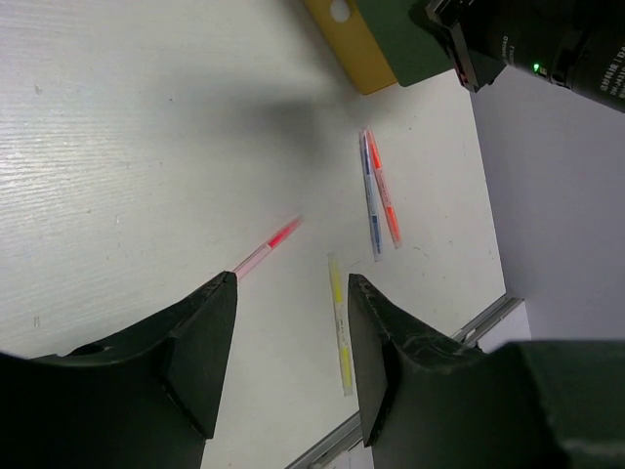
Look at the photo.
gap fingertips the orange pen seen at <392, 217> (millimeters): 346
